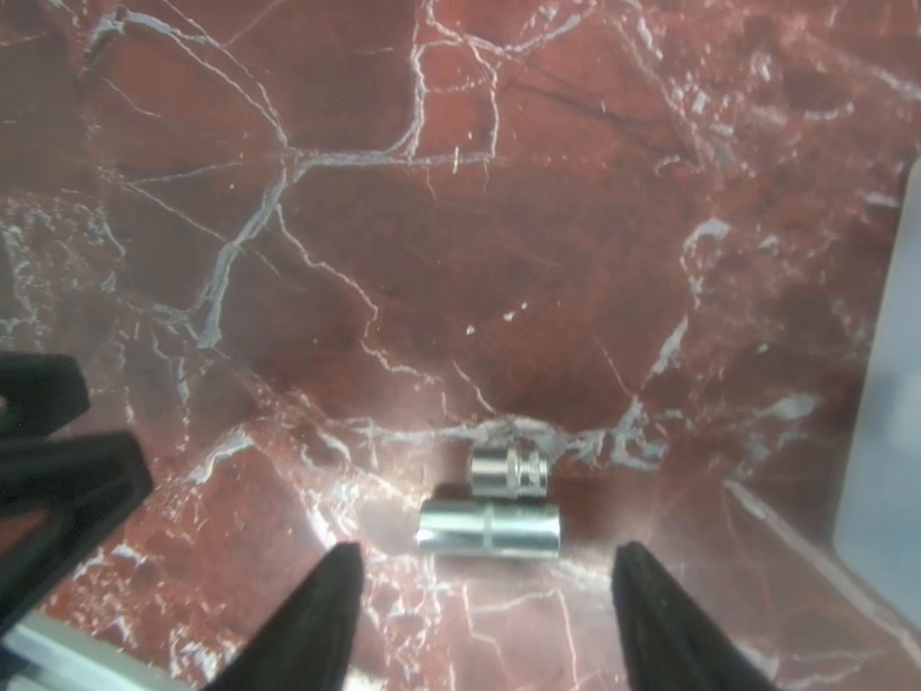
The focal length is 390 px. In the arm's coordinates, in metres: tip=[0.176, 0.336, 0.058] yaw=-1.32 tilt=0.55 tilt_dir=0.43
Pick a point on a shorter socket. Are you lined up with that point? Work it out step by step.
Shorter socket: at (510, 472)
Going straight down, the gripper lands at: (498, 509)
Offset right in the picture ≈ 0.004 m
Offset up in the picture ≈ 0.011 m
Picture right, in the arm's axes = (cos(yaw), sin(yaw)) = (cos(-1.32), sin(-1.32)) = (0.248, -0.969)
Picture up, in the arm's axes = (-sin(yaw), cos(yaw)) = (0.969, 0.248)
Move = offset right × picture right + offset up × picture up = 0.004 × (0.248, -0.969) + 0.011 × (0.969, 0.248) = (0.012, -0.001) m
Target = tip + move = (0.176, 0.336) + (0.012, -0.001) = (0.188, 0.335) m
Length of the move = √(0.012² + (-0.001)²) = 0.012 m
Lined up (within 0.02 m)? 0.012 < 0.02, so yes
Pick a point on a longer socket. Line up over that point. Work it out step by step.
Longer socket: at (488, 529)
Going straight down, the gripper lands at: (498, 509)
Offset right in the picture ≈ -0.004 m
Offset up in the picture ≈ -0.006 m
Picture right, in the arm's axes = (cos(yaw), sin(yaw)) = (cos(-1.32), sin(-1.32)) = (0.248, -0.969)
Picture up, in the arm's axes = (-sin(yaw), cos(yaw)) = (0.969, 0.248)
Move = offset right × picture right + offset up × picture up = -0.004 × (0.248, -0.969) + (-0.006) × (0.969, 0.248) = (-0.007, 0.002) m
Target = tip + move = (0.176, 0.336) + (-0.007, 0.002) = (0.169, 0.338) m
Length of the move = √((-0.007)² + 0.002²) = 0.007 m
Lined up already (within 0.02 m)? 0.007 < 0.02, so yes
